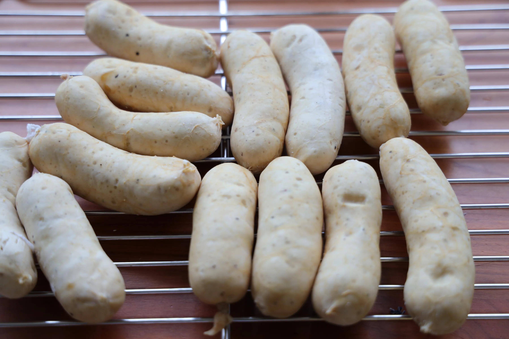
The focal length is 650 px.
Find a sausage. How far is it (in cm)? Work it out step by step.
Location: (429, 237)
Endpoints: (406, 139), (452, 331)
Span in pixels = sqrt((452 - 406)^2 + (331 - 139)^2) = 197 px
Physical span ≈ 10.0 cm
Distance from the camera = focal length * physical span / span in pixels = 650 * 10.0 / 197 = 33.0 cm
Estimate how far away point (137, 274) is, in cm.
35.1
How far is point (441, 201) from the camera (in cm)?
34.0
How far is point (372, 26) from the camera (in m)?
0.430
